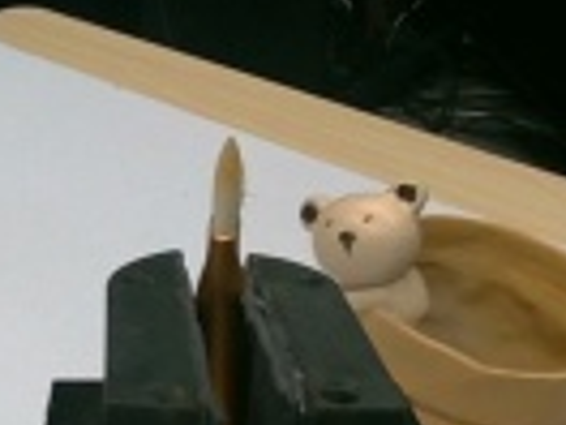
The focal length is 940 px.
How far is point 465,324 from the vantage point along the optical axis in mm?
301

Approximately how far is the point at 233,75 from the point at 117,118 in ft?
0.423

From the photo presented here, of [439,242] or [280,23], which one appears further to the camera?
[280,23]

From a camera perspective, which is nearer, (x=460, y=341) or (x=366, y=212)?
(x=366, y=212)

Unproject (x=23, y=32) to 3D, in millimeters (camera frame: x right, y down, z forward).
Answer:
(-190, -131, 669)

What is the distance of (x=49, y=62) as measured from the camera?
571 millimetres

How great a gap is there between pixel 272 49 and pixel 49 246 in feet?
4.638

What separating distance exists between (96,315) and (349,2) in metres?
1.573

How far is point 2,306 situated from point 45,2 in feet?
4.318

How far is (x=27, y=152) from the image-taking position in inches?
18.59

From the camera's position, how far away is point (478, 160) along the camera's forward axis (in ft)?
1.759

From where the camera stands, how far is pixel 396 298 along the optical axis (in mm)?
248

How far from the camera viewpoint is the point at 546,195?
50.9 cm

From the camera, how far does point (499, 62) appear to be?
2171 mm

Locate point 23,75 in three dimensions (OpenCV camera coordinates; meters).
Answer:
(-0.157, -0.083, 0.552)

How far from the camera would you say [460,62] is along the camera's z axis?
87.01 inches

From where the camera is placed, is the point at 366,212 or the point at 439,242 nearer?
the point at 366,212

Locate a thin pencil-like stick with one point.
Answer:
[220,259]
